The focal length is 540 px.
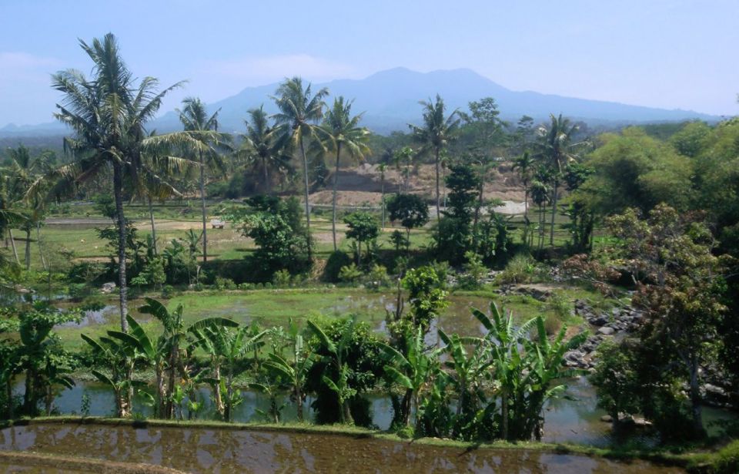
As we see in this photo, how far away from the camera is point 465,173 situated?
3462cm

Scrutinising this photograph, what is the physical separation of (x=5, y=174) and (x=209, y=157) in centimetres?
1187

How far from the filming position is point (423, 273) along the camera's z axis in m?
16.8

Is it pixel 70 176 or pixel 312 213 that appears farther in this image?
pixel 312 213

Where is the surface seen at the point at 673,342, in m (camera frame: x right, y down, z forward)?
(6.68, 2.31, 11.91)

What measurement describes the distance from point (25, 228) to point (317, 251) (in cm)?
1615

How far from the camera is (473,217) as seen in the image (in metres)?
41.4

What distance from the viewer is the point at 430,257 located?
1362 inches

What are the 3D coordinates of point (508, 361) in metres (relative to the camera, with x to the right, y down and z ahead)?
(3.23, 2.88, 12.62)

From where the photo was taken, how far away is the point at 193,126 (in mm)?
30891

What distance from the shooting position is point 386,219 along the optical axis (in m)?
49.4

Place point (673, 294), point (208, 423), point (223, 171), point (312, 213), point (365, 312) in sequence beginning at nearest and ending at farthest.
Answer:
point (673, 294) < point (208, 423) < point (365, 312) < point (223, 171) < point (312, 213)

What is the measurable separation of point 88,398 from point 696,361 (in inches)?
643

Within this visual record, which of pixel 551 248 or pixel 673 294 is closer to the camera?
pixel 673 294

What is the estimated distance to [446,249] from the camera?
3406 cm

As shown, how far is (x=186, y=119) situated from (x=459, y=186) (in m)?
17.0

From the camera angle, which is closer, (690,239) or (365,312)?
(690,239)

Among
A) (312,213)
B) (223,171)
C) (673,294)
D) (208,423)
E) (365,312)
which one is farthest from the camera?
(312,213)

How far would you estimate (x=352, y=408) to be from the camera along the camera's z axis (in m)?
15.1

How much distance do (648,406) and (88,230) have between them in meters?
45.2

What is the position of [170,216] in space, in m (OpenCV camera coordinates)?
(-19.64, -2.05, 53.59)

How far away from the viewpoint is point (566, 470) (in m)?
11.4

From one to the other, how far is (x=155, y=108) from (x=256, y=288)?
46.9ft
